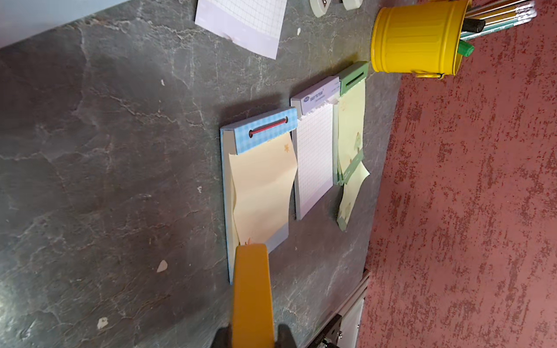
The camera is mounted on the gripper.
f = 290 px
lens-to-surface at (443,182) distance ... 27.7 in.
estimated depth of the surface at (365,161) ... 22.7 in.
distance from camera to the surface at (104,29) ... 5.7 in.
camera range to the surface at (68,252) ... 5.9 in.
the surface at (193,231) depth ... 9.0 in.
